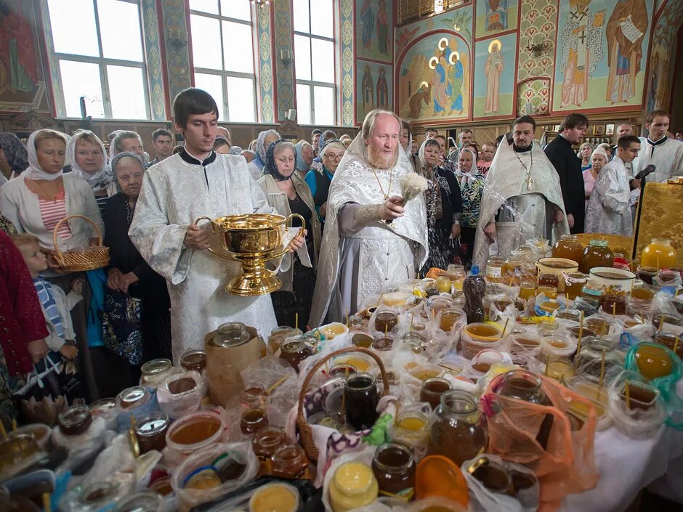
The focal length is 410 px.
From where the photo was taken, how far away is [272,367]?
143 cm

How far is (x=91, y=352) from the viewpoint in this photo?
2934 mm

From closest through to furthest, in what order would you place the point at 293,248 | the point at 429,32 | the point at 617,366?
1. the point at 617,366
2. the point at 293,248
3. the point at 429,32

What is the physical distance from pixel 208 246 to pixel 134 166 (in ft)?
5.07

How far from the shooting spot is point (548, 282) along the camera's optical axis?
2393 mm

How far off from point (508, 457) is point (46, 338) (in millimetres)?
2654

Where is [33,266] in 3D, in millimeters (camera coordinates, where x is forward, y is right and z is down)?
(2381, -1787, 59)

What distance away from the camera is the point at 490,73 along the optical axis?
13039 mm

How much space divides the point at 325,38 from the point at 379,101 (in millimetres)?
3015

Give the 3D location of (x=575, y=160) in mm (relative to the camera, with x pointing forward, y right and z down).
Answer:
(4719, 2682, -1101)

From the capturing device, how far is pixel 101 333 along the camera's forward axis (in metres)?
2.89

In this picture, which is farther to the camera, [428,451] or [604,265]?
[604,265]

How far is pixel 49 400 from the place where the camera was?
1.29 meters

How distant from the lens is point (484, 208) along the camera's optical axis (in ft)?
13.9

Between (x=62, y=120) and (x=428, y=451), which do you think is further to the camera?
(x=62, y=120)

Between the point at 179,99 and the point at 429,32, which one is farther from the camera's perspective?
the point at 429,32

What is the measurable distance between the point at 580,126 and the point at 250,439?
4.79m

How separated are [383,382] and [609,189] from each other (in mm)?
5192

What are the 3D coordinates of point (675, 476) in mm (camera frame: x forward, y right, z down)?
(1532, 1245, 821)

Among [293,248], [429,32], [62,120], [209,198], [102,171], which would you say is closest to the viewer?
[293,248]

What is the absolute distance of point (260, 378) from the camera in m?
1.38

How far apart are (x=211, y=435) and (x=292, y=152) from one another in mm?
2928

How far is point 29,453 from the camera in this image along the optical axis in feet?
3.34
